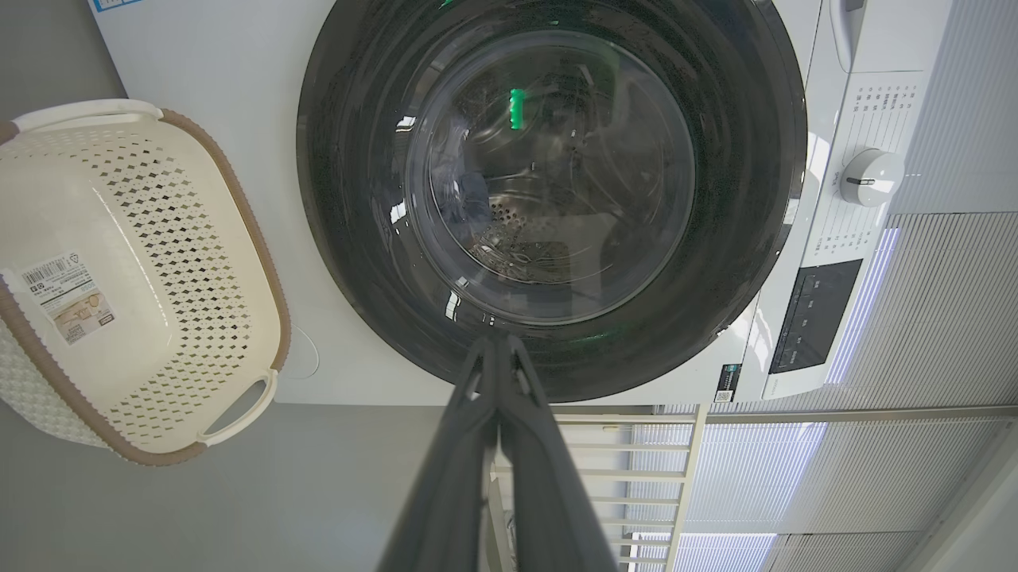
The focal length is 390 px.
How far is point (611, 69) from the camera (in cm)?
35.3
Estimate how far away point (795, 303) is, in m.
0.41
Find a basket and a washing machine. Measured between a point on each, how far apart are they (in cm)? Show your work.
Basket: pixel (146, 320), depth ≈ 42.5 cm
Washing machine: pixel (581, 175), depth ≈ 41.1 cm
Gap in the image plane ≈ 50.9 cm
Depth gap = 42.5 - 41.1 = 1.4 cm
Distance = sqrt(gap in the image plane^2 + depth gap^2) = sqrt(50.9^2 + 1.4^2) = 50.9 cm
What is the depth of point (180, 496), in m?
0.46
